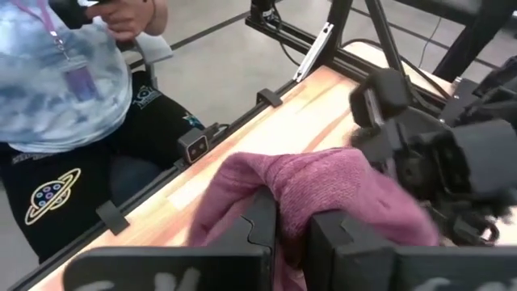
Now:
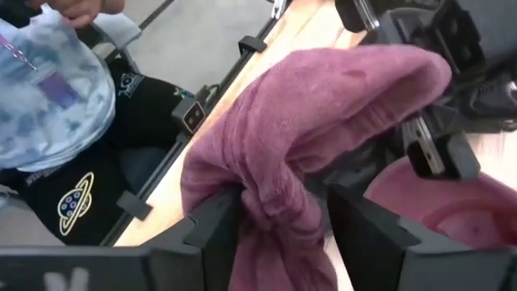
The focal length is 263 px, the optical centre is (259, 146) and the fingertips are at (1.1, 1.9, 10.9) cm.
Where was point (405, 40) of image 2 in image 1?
[405, 146]
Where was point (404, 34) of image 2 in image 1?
[404, 139]
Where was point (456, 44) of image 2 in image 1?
[448, 169]
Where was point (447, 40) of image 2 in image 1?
[441, 160]
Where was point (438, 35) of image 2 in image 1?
[434, 154]
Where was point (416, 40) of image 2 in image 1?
[414, 151]
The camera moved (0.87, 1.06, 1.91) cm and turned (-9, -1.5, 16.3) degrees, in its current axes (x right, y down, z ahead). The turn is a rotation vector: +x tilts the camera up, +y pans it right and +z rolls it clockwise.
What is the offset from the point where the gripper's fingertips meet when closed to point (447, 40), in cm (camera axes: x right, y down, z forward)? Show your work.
Match in image 1: (441, 160)
Lens distortion: small
Without the rotation = (441, 160) rotated by (9, 1.5, -16.3) degrees = (446, 64)
Disparity in y = 64 - 40 = 24 px
Pixels from centre = 64 - 146 = -82 px
Depth = (focal length · move down - pixels from centre · move ahead) / disparity = (263 · 1.06 - (-82) · 1.91) / 24 = (278.78 - (-156.62)) / 24 = 435.4 / 24 = 18.1 cm
Right of the camera ≈ 13.1 cm
Down from the camera ≈ -7.5 cm
From the fingertips = (right, down, depth) - fingertips = (13.1, -7.5, 18.1) - (1.1, 1.9, 10.9) = (12.0, -9.4, 7.2) cm
Would closing now pinch that exact spot? no
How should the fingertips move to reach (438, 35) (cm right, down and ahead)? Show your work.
Match in image 1: (434, 154)
Lens distortion: small
Without the rotation = (434, 154) rotated by (9, 1.5, -16.3) degrees = (437, 60)
Disparity in y = 60 - 35 = 25 px
Pixels from centre = 60 - 146 = -86 px
Depth = (focal length · move down - pixels from centre · move ahead) / disparity = (263 · 1.06 - (-86) · 1.91) / 25 = (278.78 - (-164.26)) / 25 = 443.04 / 25 = 17.7 cm
Right of the camera ≈ 12.2 cm
Down from the camera ≈ -7.6 cm
From the fingertips = (right, down, depth) - fingertips = (12.2, -7.6, 17.7) - (1.1, 1.9, 10.9) = (11.1, -9.5, 6.8) cm
Would closing now pinch that exact spot? no
